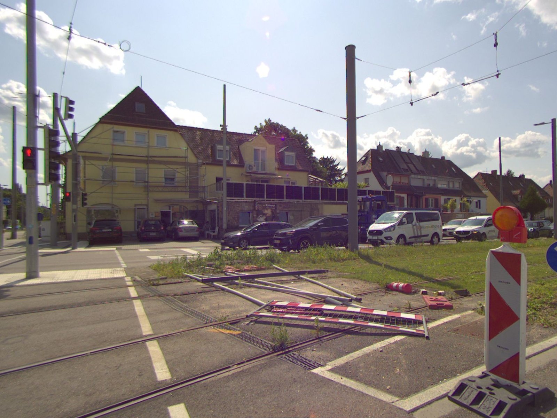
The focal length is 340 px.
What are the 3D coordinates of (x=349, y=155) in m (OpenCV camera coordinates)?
(3.02, -2.18, 14.47)

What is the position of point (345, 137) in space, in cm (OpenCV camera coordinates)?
(286, -292, 1455)

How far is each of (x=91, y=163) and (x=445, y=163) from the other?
50489mm

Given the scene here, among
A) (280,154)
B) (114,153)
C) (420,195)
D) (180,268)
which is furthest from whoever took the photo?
(420,195)

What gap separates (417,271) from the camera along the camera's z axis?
9.45 meters

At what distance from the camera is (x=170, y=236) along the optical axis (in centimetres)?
2584

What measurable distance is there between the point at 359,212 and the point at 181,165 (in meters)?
15.9

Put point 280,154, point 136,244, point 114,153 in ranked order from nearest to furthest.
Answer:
1. point 136,244
2. point 114,153
3. point 280,154

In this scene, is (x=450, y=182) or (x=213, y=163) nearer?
(x=213, y=163)

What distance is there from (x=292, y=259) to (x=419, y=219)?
33.7ft

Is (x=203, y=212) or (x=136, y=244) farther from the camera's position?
(x=203, y=212)

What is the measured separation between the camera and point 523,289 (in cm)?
654

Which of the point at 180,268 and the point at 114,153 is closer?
the point at 180,268

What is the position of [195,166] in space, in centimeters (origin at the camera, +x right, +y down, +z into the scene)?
(-723, -359, 3046)

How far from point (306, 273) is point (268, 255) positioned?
2553 millimetres

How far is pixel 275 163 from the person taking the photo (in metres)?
33.6

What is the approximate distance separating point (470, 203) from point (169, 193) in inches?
1771

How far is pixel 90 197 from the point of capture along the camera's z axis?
27.1 m

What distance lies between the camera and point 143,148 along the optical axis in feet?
94.7

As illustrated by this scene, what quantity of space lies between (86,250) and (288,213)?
15.8 meters

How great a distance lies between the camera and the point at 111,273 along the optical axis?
29.6ft

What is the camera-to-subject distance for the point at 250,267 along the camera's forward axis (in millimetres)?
10251

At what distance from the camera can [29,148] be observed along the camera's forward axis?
8475 millimetres
